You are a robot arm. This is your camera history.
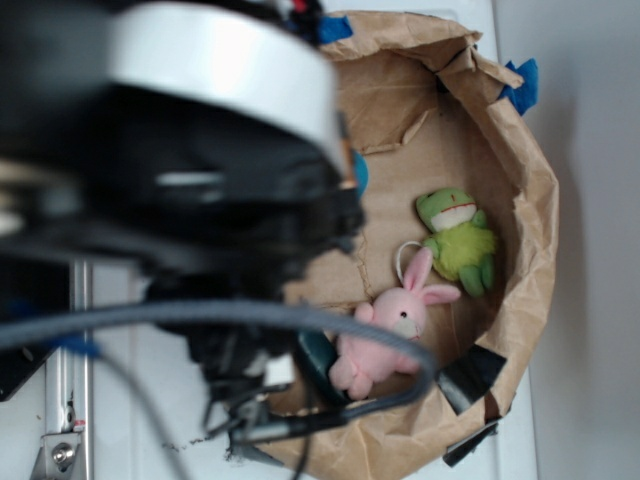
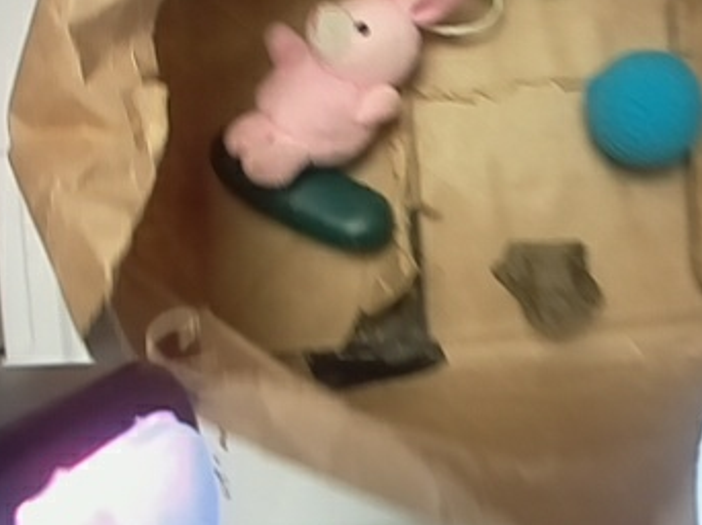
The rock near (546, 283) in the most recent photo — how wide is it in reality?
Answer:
3.1 cm
